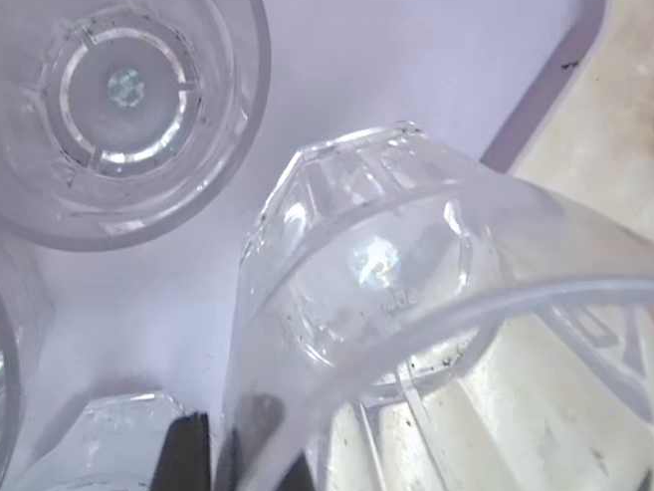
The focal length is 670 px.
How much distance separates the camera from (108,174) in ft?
0.76

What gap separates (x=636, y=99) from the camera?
0.906ft

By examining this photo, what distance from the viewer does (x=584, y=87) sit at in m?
0.27

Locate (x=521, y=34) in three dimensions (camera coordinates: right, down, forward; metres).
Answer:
(0.073, -0.077, 0.260)

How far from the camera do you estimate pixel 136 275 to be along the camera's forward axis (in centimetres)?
23.7

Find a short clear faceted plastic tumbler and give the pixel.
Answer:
(546, 386)

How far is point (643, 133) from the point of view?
278 mm

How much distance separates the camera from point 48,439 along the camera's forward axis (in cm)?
23.6

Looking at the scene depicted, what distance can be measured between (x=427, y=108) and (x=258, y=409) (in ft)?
0.61

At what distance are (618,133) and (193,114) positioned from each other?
0.16 meters

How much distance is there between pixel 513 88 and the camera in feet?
0.86

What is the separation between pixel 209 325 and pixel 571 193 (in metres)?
0.14

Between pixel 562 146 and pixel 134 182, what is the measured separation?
0.534ft

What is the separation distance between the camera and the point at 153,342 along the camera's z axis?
241 mm

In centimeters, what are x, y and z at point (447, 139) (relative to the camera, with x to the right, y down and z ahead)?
(4.4, -3.9, 25.8)
